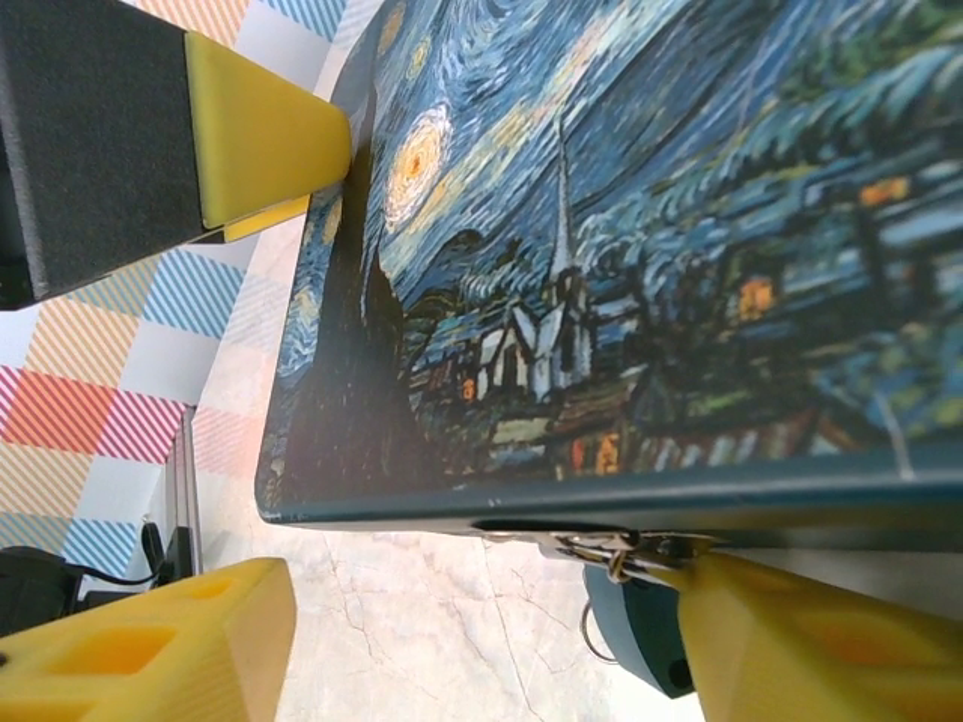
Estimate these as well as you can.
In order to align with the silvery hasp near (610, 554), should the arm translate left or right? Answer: Pretty sure it's right.
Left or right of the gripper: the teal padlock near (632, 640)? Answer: The teal padlock near (632, 640)? right.
